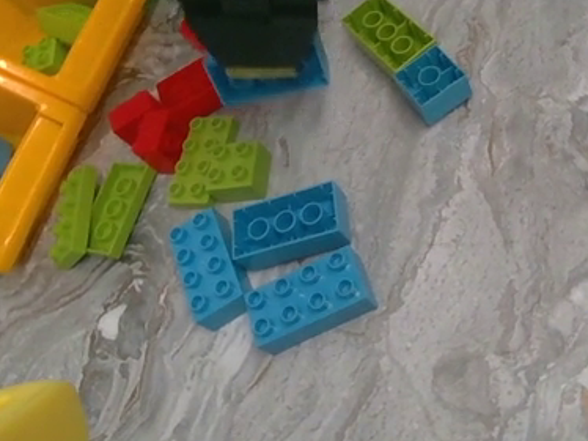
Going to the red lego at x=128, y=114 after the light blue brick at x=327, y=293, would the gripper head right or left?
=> left
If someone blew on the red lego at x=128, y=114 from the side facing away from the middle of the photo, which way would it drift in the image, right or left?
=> right
